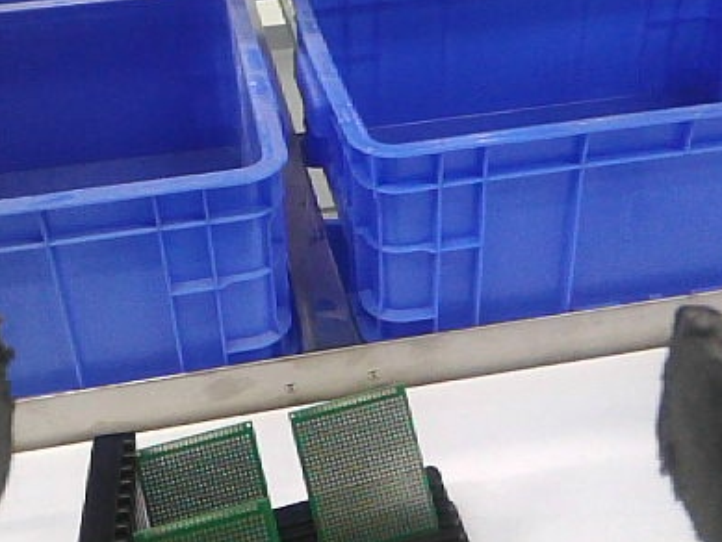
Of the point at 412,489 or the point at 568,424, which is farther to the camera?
the point at 568,424

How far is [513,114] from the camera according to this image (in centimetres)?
87.7

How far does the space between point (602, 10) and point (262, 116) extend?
0.422 metres

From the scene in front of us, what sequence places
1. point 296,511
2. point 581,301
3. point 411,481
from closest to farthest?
point 411,481 → point 296,511 → point 581,301

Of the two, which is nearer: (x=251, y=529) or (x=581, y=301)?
(x=251, y=529)

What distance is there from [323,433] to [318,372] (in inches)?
6.27

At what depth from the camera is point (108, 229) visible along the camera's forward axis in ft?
1.728

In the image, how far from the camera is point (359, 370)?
0.626 metres

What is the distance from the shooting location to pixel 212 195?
1.729ft

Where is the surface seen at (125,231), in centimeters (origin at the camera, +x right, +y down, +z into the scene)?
(-13.8, -2.3, 52.9)

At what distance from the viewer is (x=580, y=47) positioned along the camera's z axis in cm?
86.3

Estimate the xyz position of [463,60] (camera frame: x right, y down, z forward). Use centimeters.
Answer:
(9.6, -19.8, 84.4)

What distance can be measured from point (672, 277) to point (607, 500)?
0.185 m

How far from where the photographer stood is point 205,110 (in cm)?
81.9

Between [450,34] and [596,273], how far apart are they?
301 millimetres

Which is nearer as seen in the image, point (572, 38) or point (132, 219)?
point (132, 219)

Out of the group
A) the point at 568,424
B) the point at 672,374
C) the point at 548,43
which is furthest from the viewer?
the point at 548,43

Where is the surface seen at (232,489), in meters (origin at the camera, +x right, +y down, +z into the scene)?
(-0.063, 0.106, 0.462)

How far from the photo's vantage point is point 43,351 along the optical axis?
57.5 centimetres

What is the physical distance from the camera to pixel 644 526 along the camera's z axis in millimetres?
520

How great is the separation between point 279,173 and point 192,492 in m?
0.183

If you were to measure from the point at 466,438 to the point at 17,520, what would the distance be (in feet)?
0.888

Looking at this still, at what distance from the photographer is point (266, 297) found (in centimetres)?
59.0
